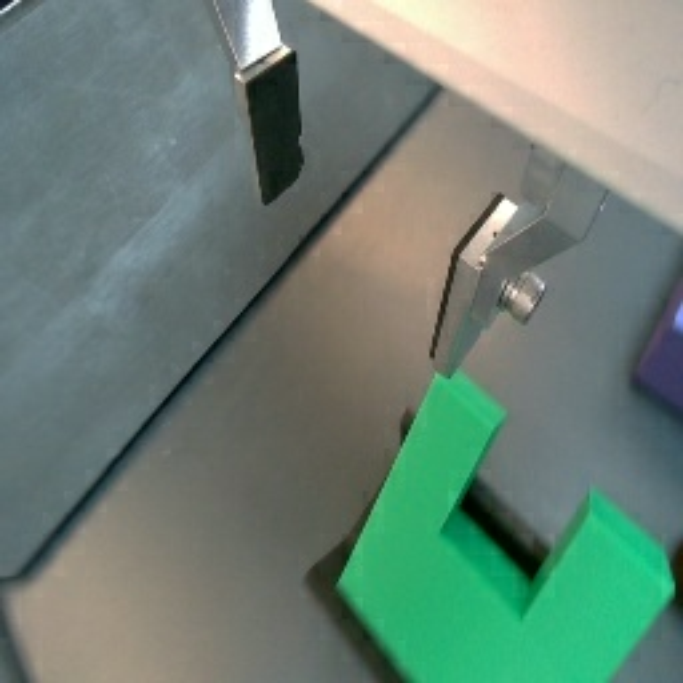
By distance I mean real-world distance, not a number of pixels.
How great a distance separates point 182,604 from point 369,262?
8.73 inches

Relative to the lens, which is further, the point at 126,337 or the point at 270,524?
the point at 126,337

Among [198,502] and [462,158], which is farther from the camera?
[462,158]

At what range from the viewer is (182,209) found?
30.5 cm

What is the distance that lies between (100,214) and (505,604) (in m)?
0.297

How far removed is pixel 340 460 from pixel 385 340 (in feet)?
0.245

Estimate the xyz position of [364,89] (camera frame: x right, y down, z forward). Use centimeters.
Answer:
(2.7, -16.6, 36.4)

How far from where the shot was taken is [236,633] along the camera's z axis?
0.789ft

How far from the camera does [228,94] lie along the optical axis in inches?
12.51

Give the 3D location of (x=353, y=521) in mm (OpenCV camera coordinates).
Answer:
(12, 84, 257)

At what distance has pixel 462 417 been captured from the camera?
17.9 centimetres

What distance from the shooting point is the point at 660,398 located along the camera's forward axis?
0.843ft

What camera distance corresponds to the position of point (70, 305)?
27.7 centimetres

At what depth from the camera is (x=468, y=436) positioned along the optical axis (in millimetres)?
177

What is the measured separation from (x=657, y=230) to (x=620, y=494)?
163 mm

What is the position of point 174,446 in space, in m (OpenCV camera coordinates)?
(-0.113, 0.056, 0.294)

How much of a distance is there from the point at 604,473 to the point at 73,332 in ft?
1.131

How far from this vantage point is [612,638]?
152 mm

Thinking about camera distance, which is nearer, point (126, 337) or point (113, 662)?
point (113, 662)

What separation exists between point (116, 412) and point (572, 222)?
291 mm

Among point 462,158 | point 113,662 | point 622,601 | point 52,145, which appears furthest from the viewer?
point 462,158

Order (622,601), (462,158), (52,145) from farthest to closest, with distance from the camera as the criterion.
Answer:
1. (462,158)
2. (52,145)
3. (622,601)

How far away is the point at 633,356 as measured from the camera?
273mm
